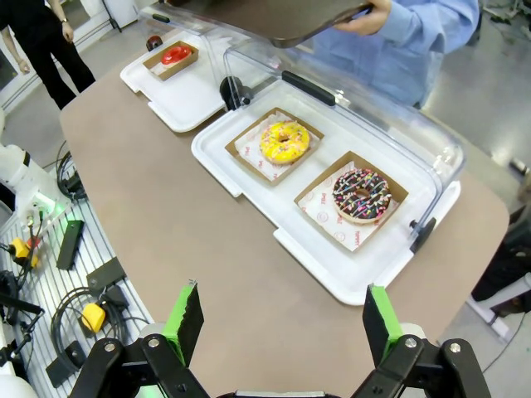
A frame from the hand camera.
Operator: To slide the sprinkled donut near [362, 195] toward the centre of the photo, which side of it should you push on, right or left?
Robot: right
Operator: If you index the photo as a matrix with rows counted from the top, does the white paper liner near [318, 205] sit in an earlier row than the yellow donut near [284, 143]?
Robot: no
